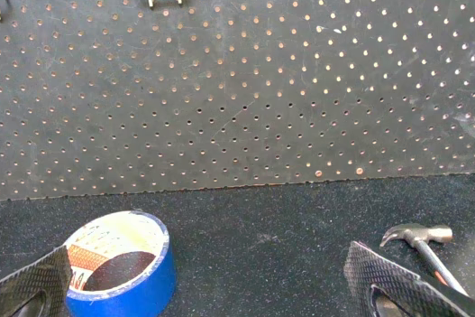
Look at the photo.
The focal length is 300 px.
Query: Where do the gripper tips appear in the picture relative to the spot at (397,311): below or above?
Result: In the picture, the gripper tips are above the spot at (397,311).
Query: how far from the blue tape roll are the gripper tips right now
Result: The distance from the fingertips to the blue tape roll is 14.5 centimeters.
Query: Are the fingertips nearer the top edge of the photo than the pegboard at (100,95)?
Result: No.
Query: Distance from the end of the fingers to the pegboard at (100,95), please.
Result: The straight-line distance between the gripper tips and the pegboard is 27.6 centimeters.
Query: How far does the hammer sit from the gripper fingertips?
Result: The hammer lies roughly 25.6 centimeters from the fingertips.
